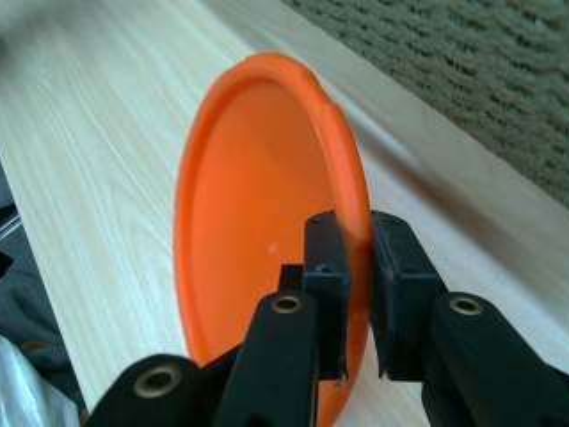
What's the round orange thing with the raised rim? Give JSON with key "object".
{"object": "plate or shallow dish"}

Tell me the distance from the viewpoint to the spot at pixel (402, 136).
211 millimetres.

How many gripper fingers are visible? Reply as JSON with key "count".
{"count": 2}

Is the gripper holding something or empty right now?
holding something

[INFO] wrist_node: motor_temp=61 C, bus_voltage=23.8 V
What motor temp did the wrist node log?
61 C

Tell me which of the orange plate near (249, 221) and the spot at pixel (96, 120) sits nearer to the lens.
The orange plate near (249, 221).

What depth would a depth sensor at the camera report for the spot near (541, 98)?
138 millimetres.

